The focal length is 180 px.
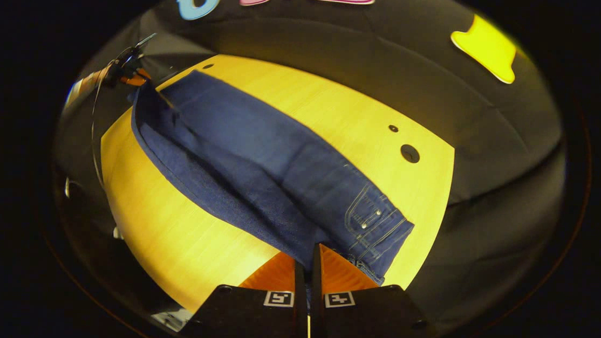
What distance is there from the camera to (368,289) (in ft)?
0.187

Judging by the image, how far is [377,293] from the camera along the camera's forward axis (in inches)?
2.06

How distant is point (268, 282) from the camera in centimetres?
7.2

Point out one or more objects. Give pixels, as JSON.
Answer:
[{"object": "table", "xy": [176, 232]}, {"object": "jeans", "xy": [263, 156]}, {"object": "cable", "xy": [92, 142]}]

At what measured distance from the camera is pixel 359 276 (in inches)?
2.96
